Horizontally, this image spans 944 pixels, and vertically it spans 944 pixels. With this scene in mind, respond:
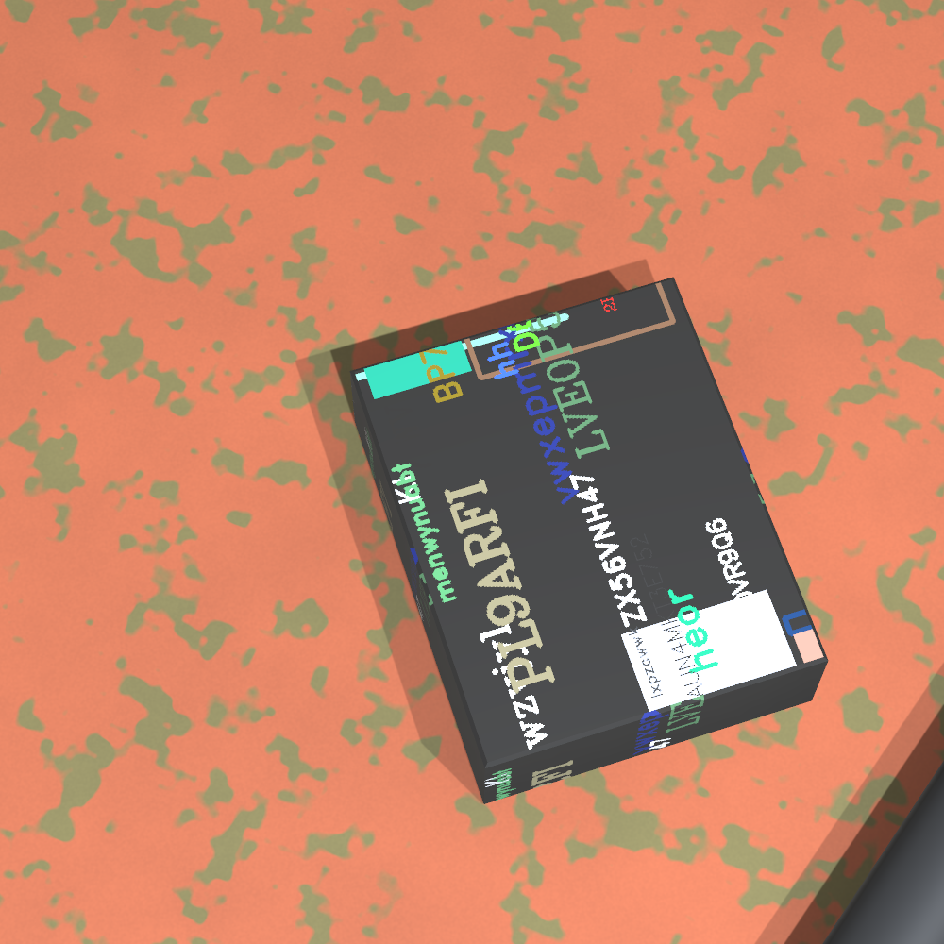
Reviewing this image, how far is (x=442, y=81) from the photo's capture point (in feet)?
1.900

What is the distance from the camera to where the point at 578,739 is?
1.604ft

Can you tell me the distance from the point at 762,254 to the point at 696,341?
0.159 feet

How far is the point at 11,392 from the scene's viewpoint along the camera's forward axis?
547mm

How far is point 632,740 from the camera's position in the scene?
502 millimetres

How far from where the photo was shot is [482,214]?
56.5 cm

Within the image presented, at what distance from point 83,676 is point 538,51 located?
0.597 ft

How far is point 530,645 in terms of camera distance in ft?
1.626

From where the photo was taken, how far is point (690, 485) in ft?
1.671

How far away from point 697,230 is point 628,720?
0.423 feet

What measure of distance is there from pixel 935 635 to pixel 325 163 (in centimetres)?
17.4

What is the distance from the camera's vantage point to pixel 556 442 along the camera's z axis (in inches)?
20.20

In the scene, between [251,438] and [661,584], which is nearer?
[661,584]

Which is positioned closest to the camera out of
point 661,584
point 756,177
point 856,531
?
point 661,584

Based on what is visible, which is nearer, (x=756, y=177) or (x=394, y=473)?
(x=394, y=473)

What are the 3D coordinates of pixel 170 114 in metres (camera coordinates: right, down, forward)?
(-0.070, -0.083, 0.575)

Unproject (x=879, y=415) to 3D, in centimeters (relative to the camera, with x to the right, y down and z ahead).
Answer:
(8.9, -1.2, 54.6)

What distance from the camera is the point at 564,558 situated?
0.503m

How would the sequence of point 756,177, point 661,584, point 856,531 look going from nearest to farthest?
point 661,584 < point 856,531 < point 756,177

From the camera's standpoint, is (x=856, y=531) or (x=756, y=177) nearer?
(x=856, y=531)

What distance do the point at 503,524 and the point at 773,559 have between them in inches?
2.17

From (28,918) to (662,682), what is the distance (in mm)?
136

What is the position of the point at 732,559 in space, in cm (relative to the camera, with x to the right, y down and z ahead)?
(5.3, 1.8, 50.3)
